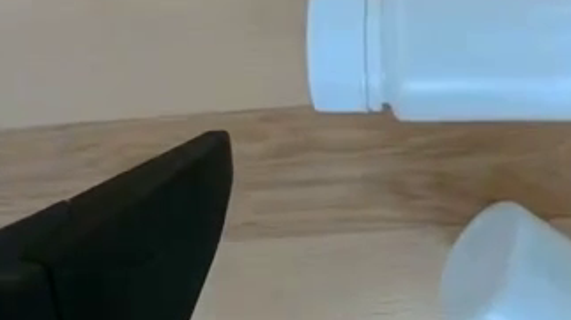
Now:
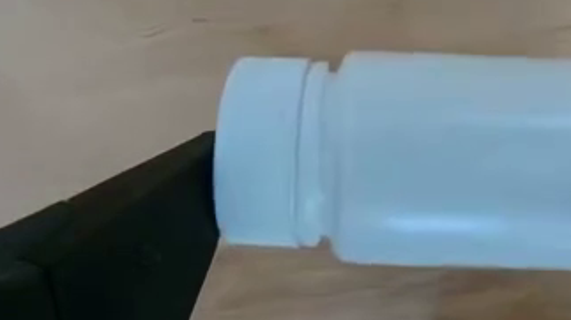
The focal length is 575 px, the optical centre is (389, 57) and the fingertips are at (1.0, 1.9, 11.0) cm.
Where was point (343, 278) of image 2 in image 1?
[366, 139]
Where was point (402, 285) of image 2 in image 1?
[410, 146]
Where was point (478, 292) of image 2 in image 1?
[466, 155]
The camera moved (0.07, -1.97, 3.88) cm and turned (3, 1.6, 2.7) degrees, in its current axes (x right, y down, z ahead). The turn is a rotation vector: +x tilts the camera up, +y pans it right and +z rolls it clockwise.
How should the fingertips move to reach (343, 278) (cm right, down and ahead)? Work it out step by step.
In image 1: (366, 139)
Lens distortion: small
With the camera's turn undone = (366, 139) rotated by (-3, -1.6, -2.7) degrees = (354, 171)
Disparity in y = 171 − 278 = -107 px
Pixels from centre = 171 − 57 = 114 px
Depth = (focal length × move down − pixels from centre × move ahead) / disparity = (575 × (-1.97) − 114 × 3.88) / (-107) = (-1132.75 − 442.32) / (-107) = -1575.07 / (-107) = 14.7 cm
Right of the camera = (x − centre x) × depth / focal length = (343 − 389) × 14.7 / 575 = -1.2 cm
Down from the camera = (y − centre y) × depth / focal length = (278 − 57) × 14.7 / 575 = 5.6 cm
Offset = (right, down, depth) − fingertips = (-1.2, 5.6, 14.7) − (1.0, 1.9, 11.0) = (-2.2, 3.7, 3.7) cm
Would closing now pinch that exact spot? no
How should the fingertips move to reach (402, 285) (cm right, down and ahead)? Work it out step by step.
In image 1: (410, 146)
Lens distortion: small
With the camera's turn undone = (410, 146) rotated by (-3, -1.6, -2.7) degrees = (399, 176)
Disparity in y = 176 − 285 = -109 px
Pixels from centre = 176 − 57 = 119 px
Depth = (focal length × move down − pixels from centre × move ahead) / disparity = (575 × (-1.97) − 119 × 3.88) / (-109) = (-1132.75 − 461.72) / (-109) = -1594.47 / (-109) = 14.6 cm
Right of the camera = (x − centre x) × depth / focal length = (402 − 389) × 14.6 / 575 = 0.3 cm
Down from the camera = (y − centre y) × depth / focal length = (285 − 57) × 14.6 / 575 = 5.8 cm
Offset = (right, down, depth) − fingertips = (0.3, 5.8, 14.6) − (1.0, 1.9, 11.0) = (-0.7, 3.9, 3.6) cm
Would closing now pinch that exact spot? no
